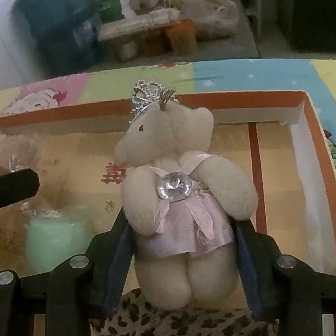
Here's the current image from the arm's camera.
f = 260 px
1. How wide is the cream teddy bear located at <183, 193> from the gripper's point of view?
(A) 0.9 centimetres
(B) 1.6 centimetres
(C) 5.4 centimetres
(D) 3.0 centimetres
C
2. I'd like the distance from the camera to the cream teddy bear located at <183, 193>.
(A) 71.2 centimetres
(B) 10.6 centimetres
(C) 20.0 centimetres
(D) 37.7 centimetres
B
